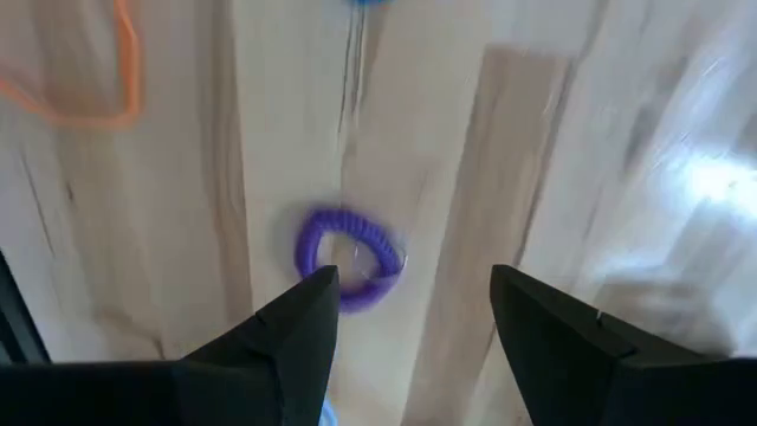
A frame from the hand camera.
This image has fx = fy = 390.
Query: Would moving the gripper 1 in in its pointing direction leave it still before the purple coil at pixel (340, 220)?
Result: yep
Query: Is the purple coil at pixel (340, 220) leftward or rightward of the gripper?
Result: left
